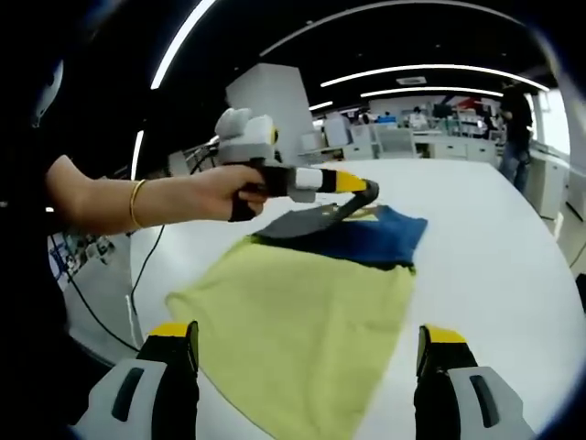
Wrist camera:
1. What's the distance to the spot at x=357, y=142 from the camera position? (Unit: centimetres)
223.6 centimetres
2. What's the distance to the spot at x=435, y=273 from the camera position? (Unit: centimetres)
20.8 centimetres
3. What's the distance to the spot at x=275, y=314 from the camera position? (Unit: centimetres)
22.5 centimetres
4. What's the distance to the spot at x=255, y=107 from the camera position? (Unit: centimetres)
266.3 centimetres
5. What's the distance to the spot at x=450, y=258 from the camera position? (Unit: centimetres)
21.8 centimetres
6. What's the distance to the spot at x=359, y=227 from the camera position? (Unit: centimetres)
35.4 centimetres
